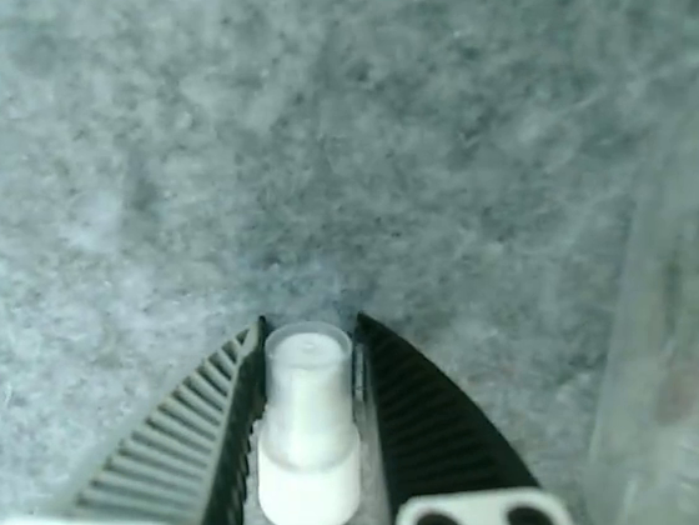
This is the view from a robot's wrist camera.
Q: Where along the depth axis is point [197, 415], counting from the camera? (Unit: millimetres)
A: I'd estimate 101mm.
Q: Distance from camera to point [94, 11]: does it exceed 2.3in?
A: yep
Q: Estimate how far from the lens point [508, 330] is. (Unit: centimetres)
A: I'd estimate 12.4cm.
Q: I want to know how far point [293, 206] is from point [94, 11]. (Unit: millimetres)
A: Looks like 45mm.
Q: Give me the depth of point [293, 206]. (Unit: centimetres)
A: Depth: 10.7cm.
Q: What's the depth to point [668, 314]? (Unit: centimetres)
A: About 12.3cm.
